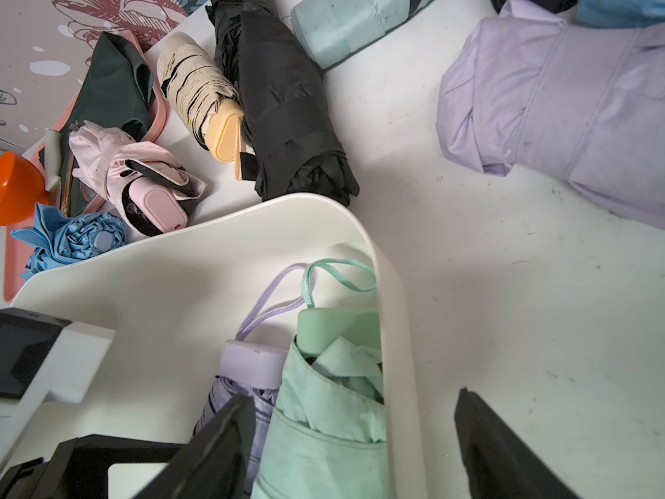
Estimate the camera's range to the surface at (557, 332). Depth: 14.1 cm.
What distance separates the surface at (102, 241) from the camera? The surface at (102, 241) sits about 32.9 cm away.
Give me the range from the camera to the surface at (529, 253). 15.5 cm or so.
